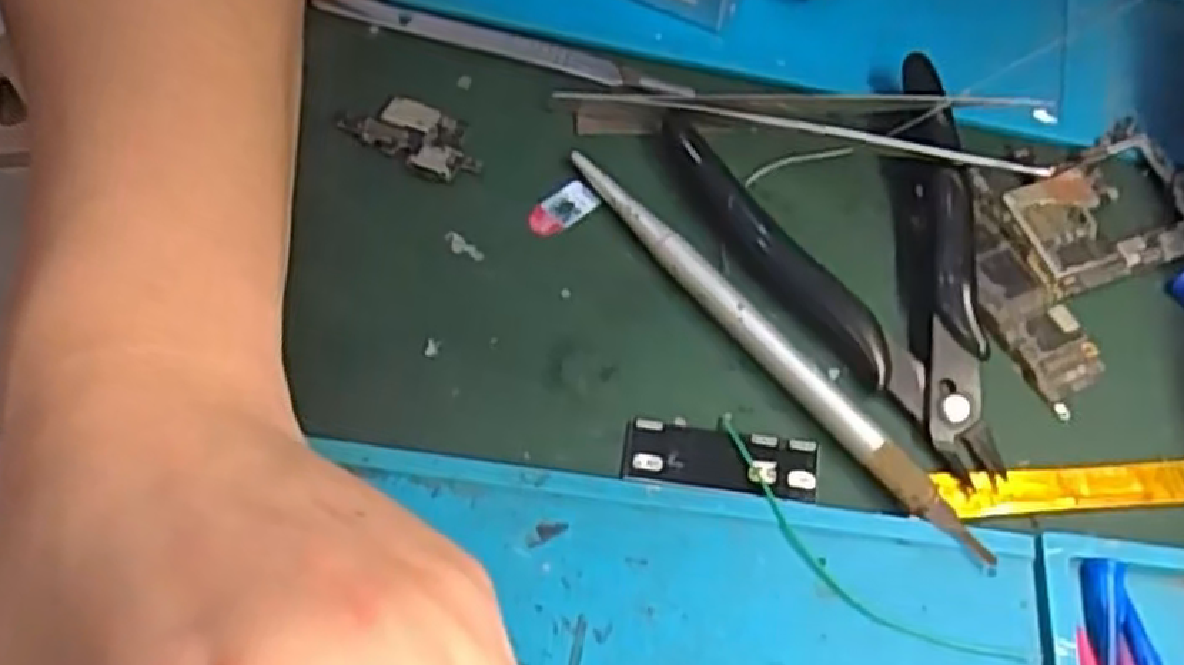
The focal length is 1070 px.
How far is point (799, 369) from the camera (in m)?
0.257
